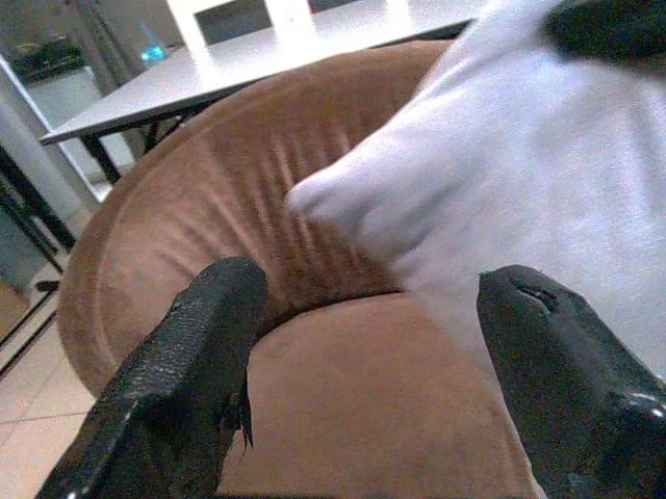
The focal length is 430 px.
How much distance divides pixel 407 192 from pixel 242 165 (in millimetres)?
488

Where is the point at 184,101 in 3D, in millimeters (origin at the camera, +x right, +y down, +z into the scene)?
(-289, -281, 800)

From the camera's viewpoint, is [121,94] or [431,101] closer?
[431,101]

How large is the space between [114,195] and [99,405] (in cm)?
65.7

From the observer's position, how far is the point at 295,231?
0.683m

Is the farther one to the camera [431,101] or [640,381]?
[431,101]

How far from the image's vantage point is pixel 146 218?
61.2 cm

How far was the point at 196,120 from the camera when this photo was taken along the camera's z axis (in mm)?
700

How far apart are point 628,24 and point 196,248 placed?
1.916 ft

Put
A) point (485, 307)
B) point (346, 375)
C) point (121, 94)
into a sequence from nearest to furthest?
point (485, 307) → point (346, 375) → point (121, 94)

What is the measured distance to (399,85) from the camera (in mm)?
626

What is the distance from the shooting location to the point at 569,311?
2.94 inches

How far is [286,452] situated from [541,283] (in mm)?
511

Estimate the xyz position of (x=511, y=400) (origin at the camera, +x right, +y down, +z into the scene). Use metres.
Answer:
(0.035, 0.030, 0.085)

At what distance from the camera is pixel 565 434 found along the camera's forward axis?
68 millimetres

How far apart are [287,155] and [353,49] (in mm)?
249

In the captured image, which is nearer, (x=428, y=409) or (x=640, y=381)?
(x=640, y=381)

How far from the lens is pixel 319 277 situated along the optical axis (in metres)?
0.717

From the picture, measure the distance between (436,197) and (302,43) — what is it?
0.838m

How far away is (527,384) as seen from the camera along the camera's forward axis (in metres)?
0.079

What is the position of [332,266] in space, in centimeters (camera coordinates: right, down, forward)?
(-0.8, 2.8, 70.6)

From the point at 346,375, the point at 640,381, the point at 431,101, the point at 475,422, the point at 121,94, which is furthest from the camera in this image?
the point at 121,94

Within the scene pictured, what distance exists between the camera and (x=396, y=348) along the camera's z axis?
61.8 centimetres
